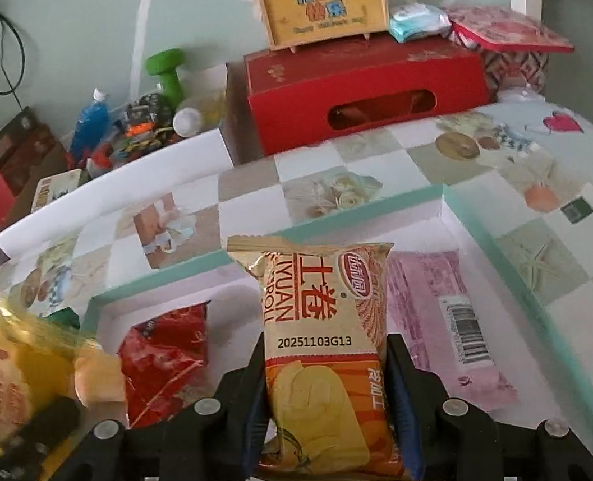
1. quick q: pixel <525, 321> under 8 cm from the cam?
no
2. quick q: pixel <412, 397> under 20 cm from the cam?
yes
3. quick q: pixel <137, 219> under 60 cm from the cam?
yes
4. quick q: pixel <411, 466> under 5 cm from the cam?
no
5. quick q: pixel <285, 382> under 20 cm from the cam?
yes
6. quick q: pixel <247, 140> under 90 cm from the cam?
yes
